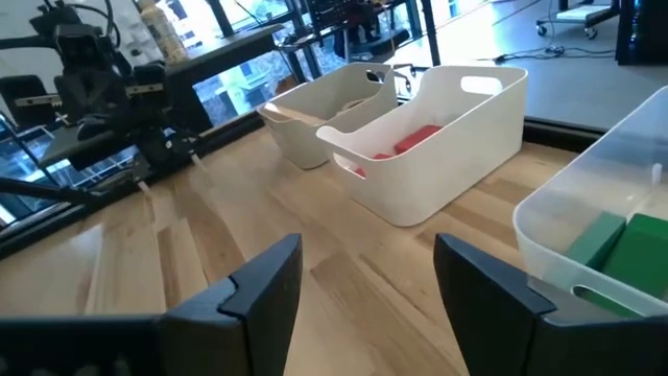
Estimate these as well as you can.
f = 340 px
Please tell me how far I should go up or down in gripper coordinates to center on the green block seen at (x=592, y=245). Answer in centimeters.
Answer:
Move the gripper 5.5 cm down.
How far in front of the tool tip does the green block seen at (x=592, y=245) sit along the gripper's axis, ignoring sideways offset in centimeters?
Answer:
About 9.4 cm.
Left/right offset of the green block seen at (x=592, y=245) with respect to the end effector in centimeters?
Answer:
15.1 cm to the right, more or less.
